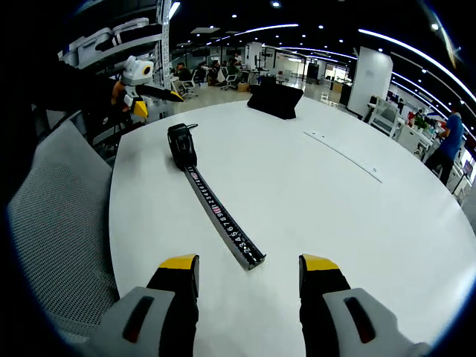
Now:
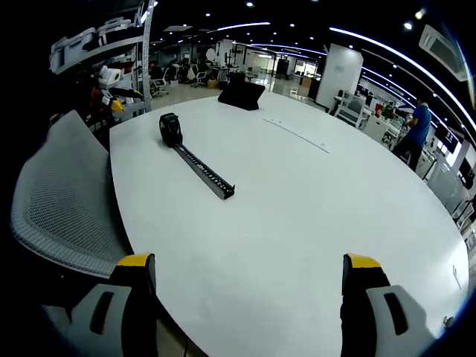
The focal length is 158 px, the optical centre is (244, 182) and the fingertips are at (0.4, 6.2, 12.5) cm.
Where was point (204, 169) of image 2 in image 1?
[211, 200]
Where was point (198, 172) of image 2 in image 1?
[205, 203]
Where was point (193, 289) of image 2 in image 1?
out of view
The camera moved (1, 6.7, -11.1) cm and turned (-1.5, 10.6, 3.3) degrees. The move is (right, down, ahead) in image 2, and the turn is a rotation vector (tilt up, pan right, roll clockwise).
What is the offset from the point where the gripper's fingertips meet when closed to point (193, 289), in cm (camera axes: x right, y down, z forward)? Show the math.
Match in image 1: out of view, so can't triangulate
Estimated depth ≈ 17.3 cm
Right of the camera ≈ -6.9 cm
Down from the camera ≈ 14.8 cm
Offset = (right, down, depth) - fingertips = (-6.9, 14.8, 17.3) - (0.4, 6.2, 12.5) = (-7.3, 8.6, 4.8) cm
Between the fingers? no
